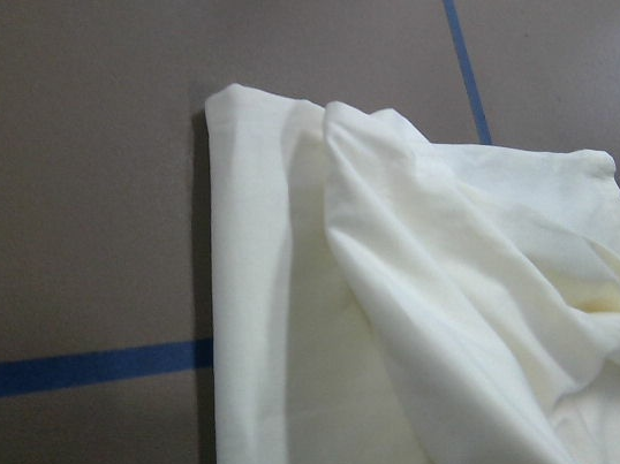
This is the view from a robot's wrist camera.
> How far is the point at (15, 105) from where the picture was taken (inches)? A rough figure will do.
roughly 7 inches
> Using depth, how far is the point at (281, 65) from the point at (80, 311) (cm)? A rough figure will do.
roughly 14 centimetres
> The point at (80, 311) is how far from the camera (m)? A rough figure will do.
roughly 0.17 metres
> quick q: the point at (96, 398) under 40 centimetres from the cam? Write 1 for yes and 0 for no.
1
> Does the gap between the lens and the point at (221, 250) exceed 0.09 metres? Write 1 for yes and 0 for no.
1
